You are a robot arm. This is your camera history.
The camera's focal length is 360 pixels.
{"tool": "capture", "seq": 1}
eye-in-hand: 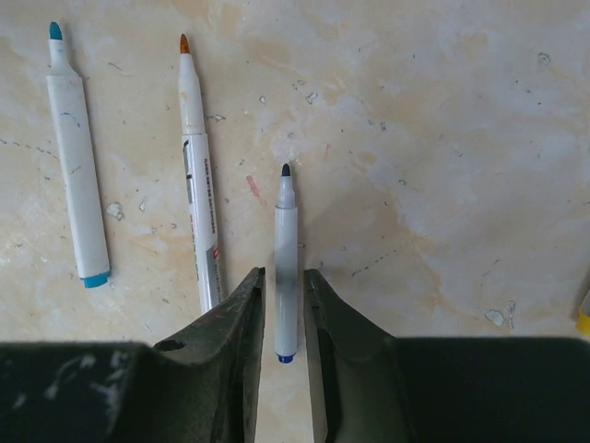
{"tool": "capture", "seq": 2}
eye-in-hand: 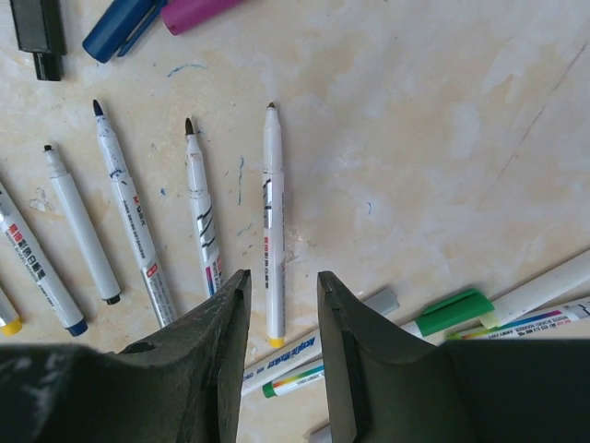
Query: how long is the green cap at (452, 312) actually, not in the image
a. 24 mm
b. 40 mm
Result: b
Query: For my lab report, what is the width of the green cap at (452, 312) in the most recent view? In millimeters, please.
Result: 14 mm
